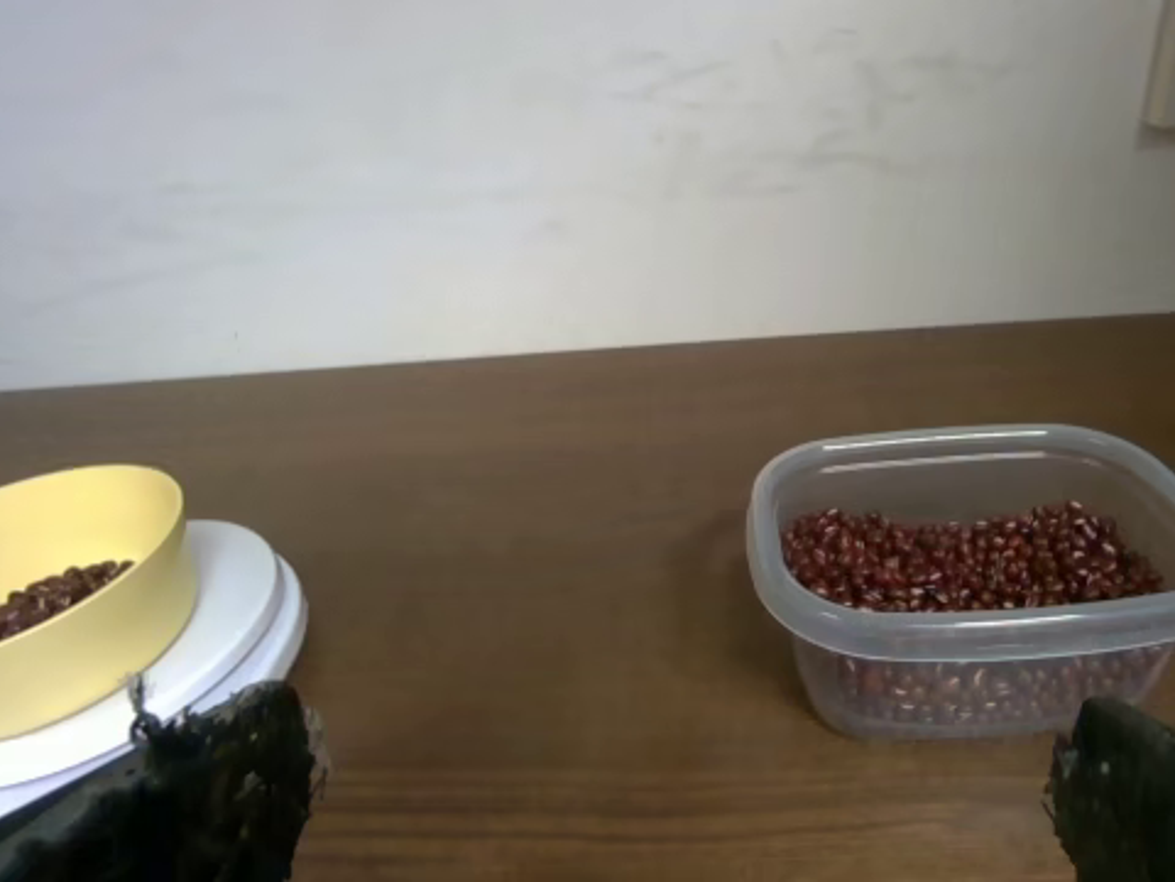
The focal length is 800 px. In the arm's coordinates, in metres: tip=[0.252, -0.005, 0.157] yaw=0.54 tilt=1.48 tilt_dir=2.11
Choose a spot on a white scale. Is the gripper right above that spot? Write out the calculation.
White scale: at (236, 648)
Going straight down, the gripper lands: below the image
Offset right in the image ≈ -0.190 m
Offset up in the image ≈ 0.162 m
Image right, in the arm's axes = (cos(yaw), sin(yaw)) = (cos(0.54), sin(0.54)) = (0.858, 0.514)
Image up, in the arm's axes = (-sin(yaw), cos(yaw)) = (-0.514, 0.858)
Move = offset right * image right + offset up * image up = -0.190 * (0.858, 0.514) + 0.162 * (-0.514, 0.858) = (-0.246, 0.041) m
New position = tip + move = (0.252, -0.005) + (-0.246, 0.041) = (0.006, 0.036) m
Distance to move = sqrt((-0.246)^2 + 0.041^2) = 0.249 m
Lined up (within 0.02 m)? 0.249 >= 0.02, so no
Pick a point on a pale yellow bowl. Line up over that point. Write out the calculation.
Pale yellow bowl: at (82, 515)
Going straight down, the gripper lands: below the image
Offset right in the image ≈ -0.271 m
Offset up in the image ≈ 0.210 m
Image right, in the arm's axes = (cos(yaw), sin(yaw)) = (cos(0.54), sin(0.54)) = (0.858, 0.514)
Image up, in the arm's axes = (-sin(yaw), cos(yaw)) = (-0.514, 0.858)
Move = offset right * image right + offset up * image up = -0.271 * (0.858, 0.514) + 0.210 * (-0.514, 0.858) = (-0.340, 0.041) m
New position = tip + move = (0.252, -0.005) + (-0.340, 0.041) = (-0.088, 0.036) m
Distance to move = sqrt((-0.340)^2 + 0.041^2) = 0.342 m
Lined up before moving (within 0.02 m)? 0.342 >= 0.02, so no
